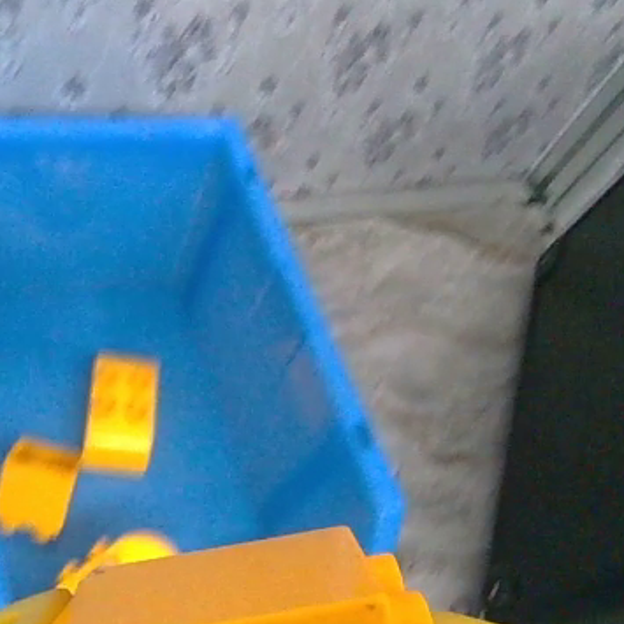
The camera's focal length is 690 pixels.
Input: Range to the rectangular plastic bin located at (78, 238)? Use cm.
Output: It's 34.6 centimeters away.
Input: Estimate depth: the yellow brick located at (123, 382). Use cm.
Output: Approximately 34.9 centimeters.
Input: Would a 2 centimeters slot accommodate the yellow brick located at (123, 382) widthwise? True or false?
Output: false
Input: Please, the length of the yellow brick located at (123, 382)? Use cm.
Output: Somewhere around 5.9 centimeters.
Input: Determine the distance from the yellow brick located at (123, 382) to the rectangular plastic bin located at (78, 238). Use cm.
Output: About 7.6 centimeters.
